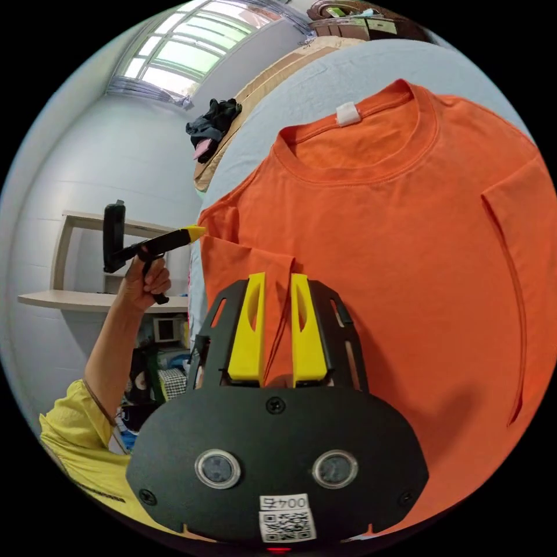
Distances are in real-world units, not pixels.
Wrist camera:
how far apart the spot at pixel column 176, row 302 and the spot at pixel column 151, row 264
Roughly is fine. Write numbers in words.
one hundred thirty-four centimetres
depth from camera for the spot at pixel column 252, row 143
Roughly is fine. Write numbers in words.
thirty-four centimetres
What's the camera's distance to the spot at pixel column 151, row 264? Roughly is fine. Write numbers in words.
twenty-six centimetres
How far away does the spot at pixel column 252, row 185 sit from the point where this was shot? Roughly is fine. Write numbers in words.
thirty-one centimetres
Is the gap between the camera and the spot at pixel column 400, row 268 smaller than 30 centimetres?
yes
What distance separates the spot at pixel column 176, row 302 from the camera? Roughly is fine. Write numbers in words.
one hundred thirty-six centimetres
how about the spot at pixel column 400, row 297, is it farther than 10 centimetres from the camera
yes
